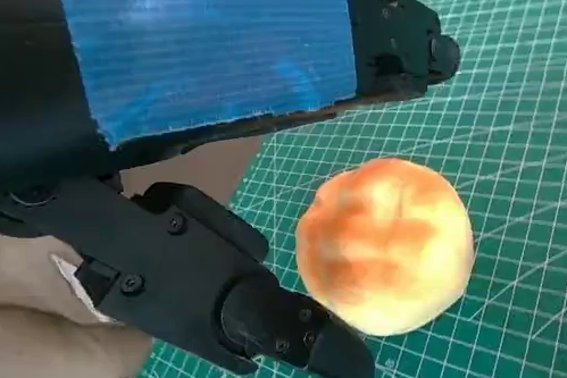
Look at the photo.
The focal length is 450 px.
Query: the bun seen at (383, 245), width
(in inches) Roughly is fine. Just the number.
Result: 3
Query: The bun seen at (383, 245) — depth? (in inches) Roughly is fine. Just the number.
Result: 7
